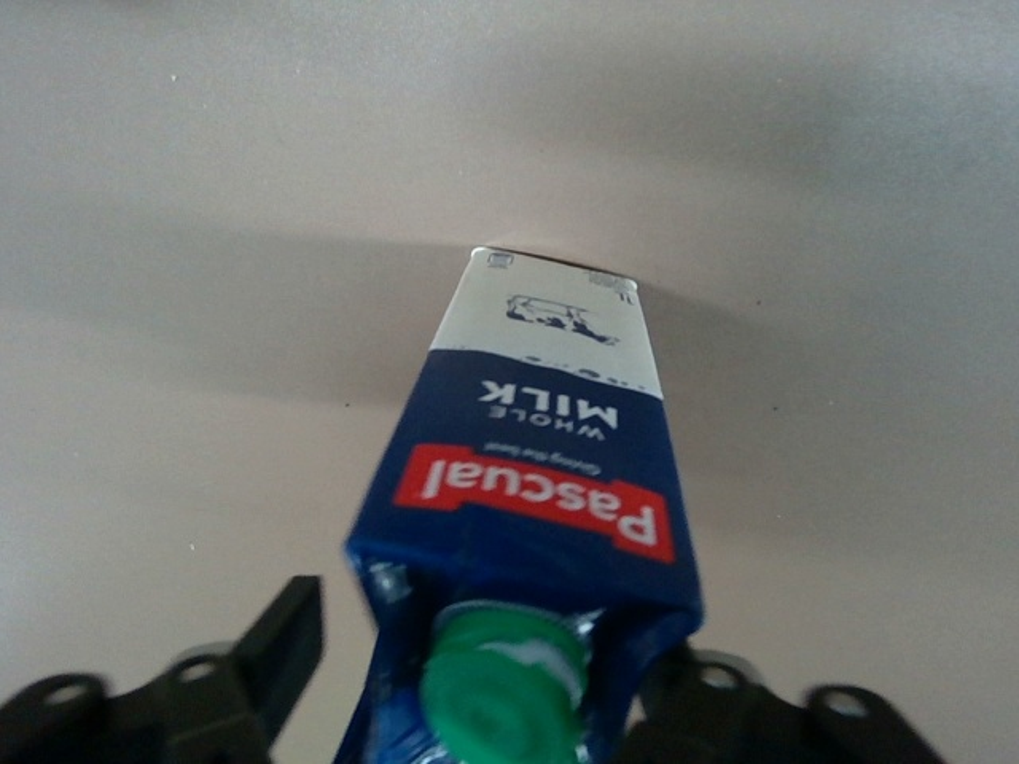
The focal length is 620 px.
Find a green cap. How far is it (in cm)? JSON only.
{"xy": [497, 689], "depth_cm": 11.2}
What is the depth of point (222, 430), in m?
0.338
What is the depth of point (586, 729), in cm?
12.6
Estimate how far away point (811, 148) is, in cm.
25.0
